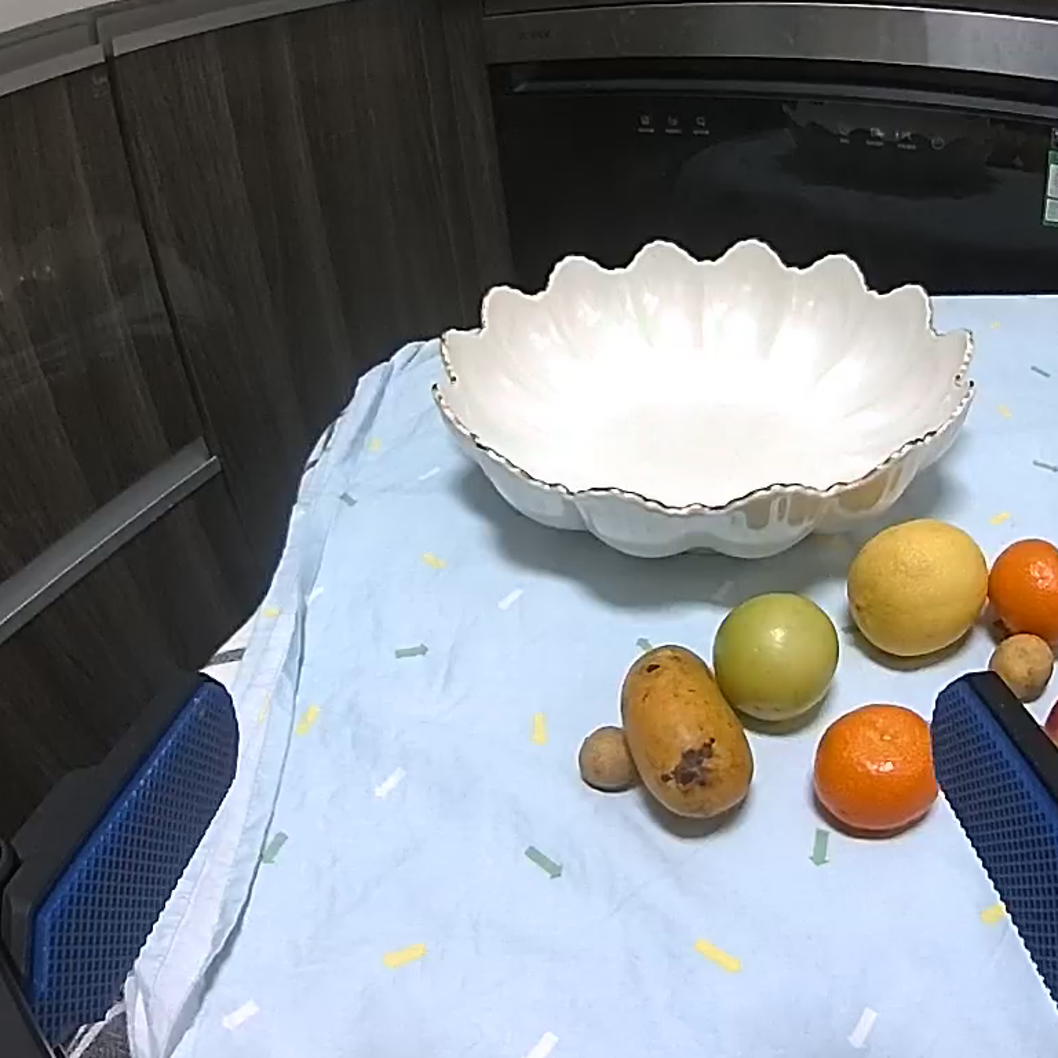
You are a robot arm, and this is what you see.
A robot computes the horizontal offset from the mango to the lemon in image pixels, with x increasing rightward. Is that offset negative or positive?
positive
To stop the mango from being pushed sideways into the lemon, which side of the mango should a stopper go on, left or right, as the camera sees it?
right
